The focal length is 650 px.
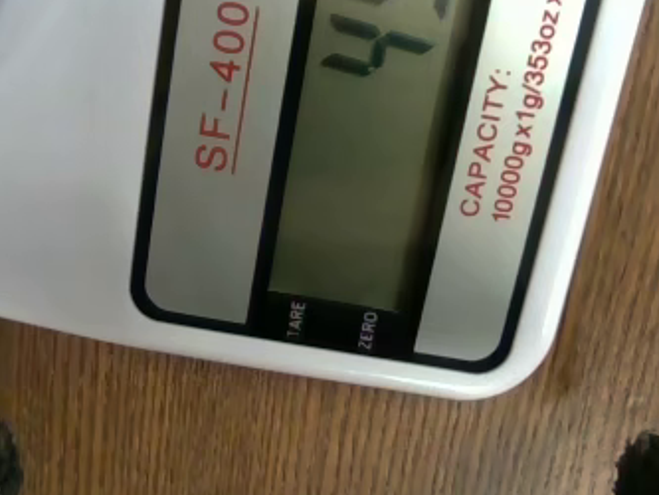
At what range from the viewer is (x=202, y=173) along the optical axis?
89mm

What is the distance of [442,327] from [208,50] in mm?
51

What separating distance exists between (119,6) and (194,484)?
8.7 centimetres

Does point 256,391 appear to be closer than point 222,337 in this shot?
No

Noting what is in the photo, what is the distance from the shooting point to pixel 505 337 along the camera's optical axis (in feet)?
0.31

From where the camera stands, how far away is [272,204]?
0.294 ft

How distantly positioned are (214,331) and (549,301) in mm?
49

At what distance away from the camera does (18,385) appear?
124 mm

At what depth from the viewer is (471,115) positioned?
0.09 metres

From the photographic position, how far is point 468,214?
90 mm

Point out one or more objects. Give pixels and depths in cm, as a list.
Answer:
- scale (52, 177): 8.9 cm

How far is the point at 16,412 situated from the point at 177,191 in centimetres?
6.8

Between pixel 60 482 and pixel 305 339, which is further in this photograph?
pixel 60 482

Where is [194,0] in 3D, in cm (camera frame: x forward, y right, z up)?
(8.3, -1.8, 3.2)

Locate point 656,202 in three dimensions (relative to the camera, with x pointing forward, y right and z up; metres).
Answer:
(0.102, 0.052, 0.007)

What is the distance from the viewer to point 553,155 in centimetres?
8.8

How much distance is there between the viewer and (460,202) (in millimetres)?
90
